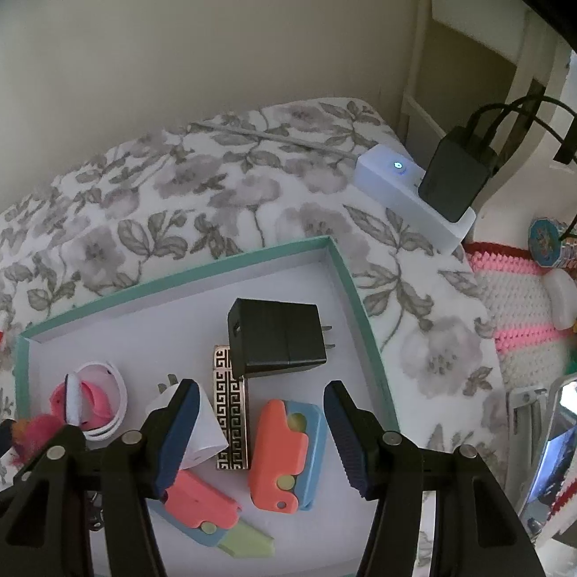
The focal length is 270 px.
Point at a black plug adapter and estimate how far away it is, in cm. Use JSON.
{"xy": [272, 337], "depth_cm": 14.8}
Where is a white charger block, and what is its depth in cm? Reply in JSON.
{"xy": [385, 175], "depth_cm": 19.4}
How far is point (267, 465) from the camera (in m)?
0.139
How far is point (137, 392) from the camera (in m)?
0.185
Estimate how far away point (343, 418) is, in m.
0.082
